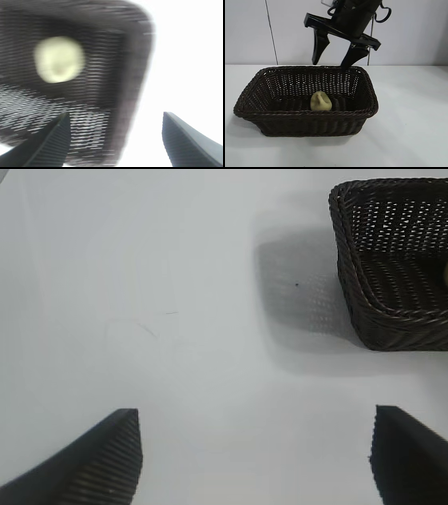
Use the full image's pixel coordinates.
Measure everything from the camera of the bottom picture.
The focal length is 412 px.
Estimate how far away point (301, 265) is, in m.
0.514
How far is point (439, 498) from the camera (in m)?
0.086
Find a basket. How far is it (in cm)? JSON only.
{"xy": [351, 253], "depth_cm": 39.4}
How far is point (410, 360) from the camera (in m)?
0.434
